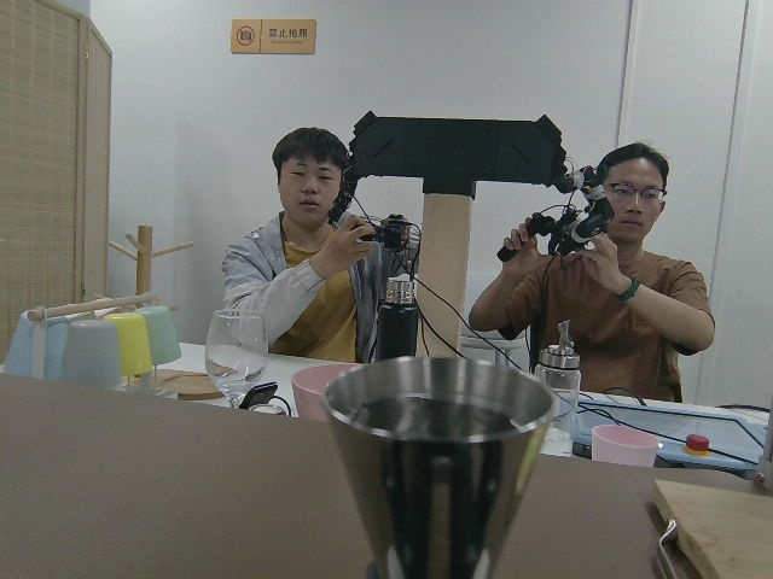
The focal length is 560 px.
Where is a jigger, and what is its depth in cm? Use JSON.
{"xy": [428, 481], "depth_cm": 17.7}
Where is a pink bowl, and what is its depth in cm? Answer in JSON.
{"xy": [304, 391], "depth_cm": 72.1}
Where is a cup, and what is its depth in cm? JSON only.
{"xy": [616, 443], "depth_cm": 69.9}
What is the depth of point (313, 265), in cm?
123.9
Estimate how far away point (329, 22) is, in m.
2.432
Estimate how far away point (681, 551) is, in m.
0.380
